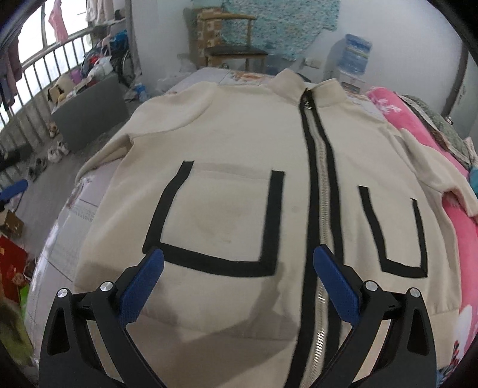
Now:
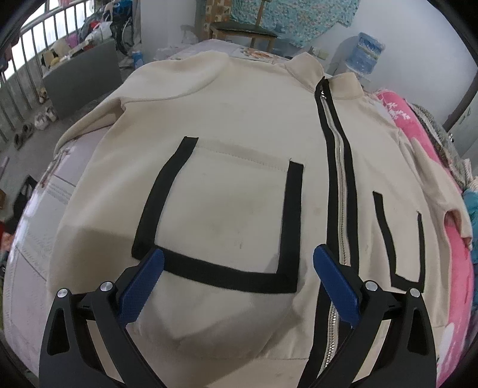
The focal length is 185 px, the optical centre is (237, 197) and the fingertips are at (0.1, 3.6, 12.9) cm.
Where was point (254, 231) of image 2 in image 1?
[240, 229]
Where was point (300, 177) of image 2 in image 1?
[281, 182]
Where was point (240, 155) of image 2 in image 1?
[228, 171]
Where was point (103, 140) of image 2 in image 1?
[118, 169]
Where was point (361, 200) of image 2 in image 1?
[343, 195]
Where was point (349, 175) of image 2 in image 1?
[331, 174]
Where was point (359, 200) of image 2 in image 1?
[341, 195]
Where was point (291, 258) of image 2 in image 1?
[272, 248]
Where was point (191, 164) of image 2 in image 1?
[189, 182]
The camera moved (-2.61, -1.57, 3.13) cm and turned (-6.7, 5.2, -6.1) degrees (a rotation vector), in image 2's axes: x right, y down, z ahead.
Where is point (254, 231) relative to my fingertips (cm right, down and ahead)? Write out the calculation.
In image 1: (240, 229)
Lens distortion: small
With the camera's turn undone = (240, 229) rotated by (6.7, -5.2, 6.1) degrees = (221, 206)
Shift in x = 221 - 254 = -33 px
Pixels from centre = 221 - 237 = -16 px
Depth = (focal length × move right - pixels from centre × move ahead) / shift = (185 × (-2.61) - (-16) × 3.13) / (-33) = (-482.85 - (-50.08)) / (-33) = -432.77 / (-33) = 13.1 cm
Right of the camera = (x - centre x) × depth / focal length = (254 - 237) × 13.1 / 185 = 1.2 cm
Down from the camera = (y - centre y) × depth / focal length = (231 - 197) × 13.1 / 185 = 2.4 cm
Offset = (right, down, depth) - fingertips = (1.2, 2.4, 13.1) - (0.1, 3.6, 12.9) = (1.1, -1.2, 0.2) cm
If I closed now, would that point be between the fingertips? maybe
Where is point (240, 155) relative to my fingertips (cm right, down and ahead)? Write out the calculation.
In image 1: (228, 171)
Lens distortion: small
With the camera's turn undone = (228, 171) rotated by (6.7, -5.2, 6.1) degrees = (215, 146)
Shift in x = 215 - 240 = -25 px
Pixels from centre = 215 - 237 = -22 px
Depth = (focal length × move right - pixels from centre × move ahead) / shift = (185 × (-2.61) - (-22) × 3.13) / (-25) = (-482.85 - (-68.86)) / (-25) = -413.99 / (-25) = 16.6 cm
Right of the camera = (x - centre x) × depth / focal length = (240 - 237) × 16.6 / 185 = 0.3 cm
Down from the camera = (y - centre y) × depth / focal length = (155 - 197) × 16.6 / 185 = -3.8 cm
Offset = (right, down, depth) - fingertips = (0.3, -3.8, 16.6) - (0.1, 3.6, 12.9) = (0.2, -7.4, 3.7) cm
If I closed now, would that point be between the fingertips? no
